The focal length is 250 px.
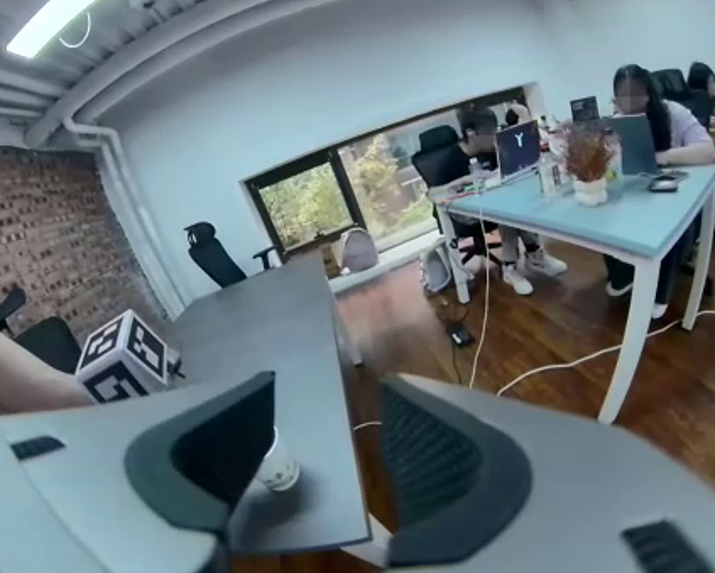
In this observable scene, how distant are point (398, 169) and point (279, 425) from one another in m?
2.50

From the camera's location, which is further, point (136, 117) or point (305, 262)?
point (136, 117)

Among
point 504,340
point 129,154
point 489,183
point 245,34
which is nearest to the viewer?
point 489,183

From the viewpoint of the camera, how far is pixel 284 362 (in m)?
0.57

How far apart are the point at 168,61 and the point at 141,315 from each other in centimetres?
220.4

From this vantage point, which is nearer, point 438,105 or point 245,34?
point 245,34

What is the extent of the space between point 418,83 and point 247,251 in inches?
91.98

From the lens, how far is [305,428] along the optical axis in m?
0.40

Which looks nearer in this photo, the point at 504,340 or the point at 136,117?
the point at 504,340

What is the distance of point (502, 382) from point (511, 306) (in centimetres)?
55.5

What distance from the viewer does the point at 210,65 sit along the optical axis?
1.50 metres

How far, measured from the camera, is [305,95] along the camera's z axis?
1816 millimetres

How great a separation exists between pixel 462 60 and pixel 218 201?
2.86 meters

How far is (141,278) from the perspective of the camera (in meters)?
2.05

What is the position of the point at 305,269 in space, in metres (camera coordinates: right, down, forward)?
(-0.229, -0.072, 1.100)

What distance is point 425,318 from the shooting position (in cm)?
170.9

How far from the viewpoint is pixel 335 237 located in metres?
2.47

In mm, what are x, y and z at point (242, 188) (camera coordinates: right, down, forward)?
(-1033, -871, 2030)

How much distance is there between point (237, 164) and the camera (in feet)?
6.33

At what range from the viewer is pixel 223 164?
6.237 feet

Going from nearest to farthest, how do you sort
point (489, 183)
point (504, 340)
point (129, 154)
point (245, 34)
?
1. point (489, 183)
2. point (504, 340)
3. point (245, 34)
4. point (129, 154)

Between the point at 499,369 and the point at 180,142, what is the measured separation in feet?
9.41

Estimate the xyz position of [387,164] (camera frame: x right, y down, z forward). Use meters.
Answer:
(0.325, -1.203, 2.356)
